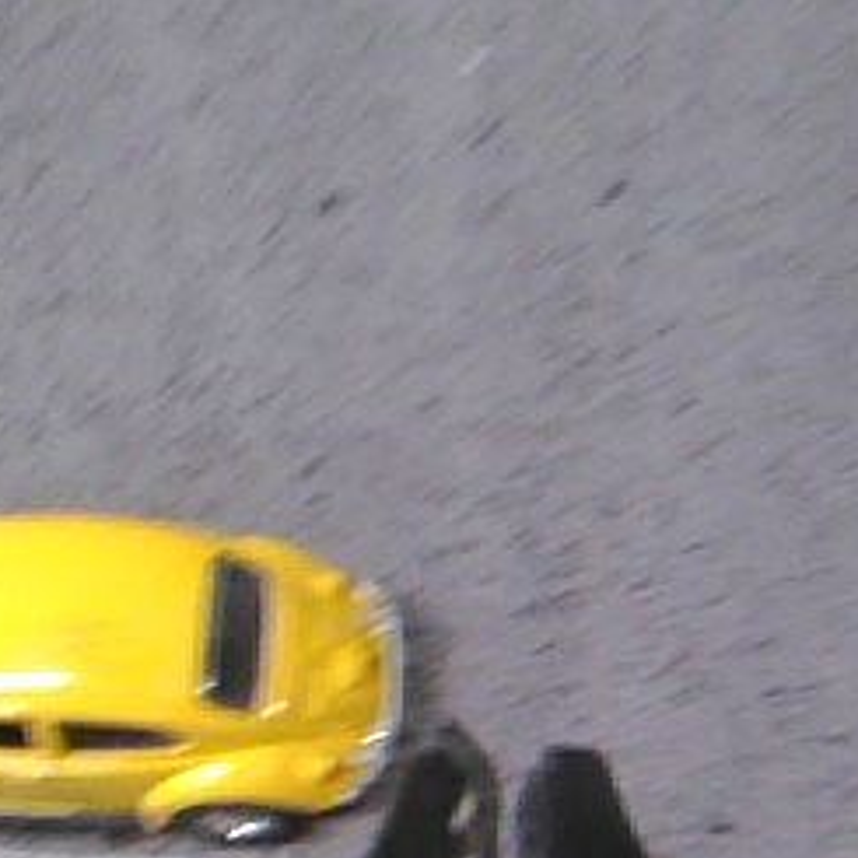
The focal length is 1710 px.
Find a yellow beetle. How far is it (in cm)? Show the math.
Location: (40, 660)
Opposite edges: (49, 815), (60, 514)
Size in the image = √((60 − 49)² + (815 − 514)²) = 301 px
Actual size ≈ 4.7 cm
Depth = focal length × actual size ÷ size in the image = 1710 × 4.7 ÷ 301 = 26.7 cm
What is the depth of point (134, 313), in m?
0.344
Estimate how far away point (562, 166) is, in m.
0.364
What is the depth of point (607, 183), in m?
0.361
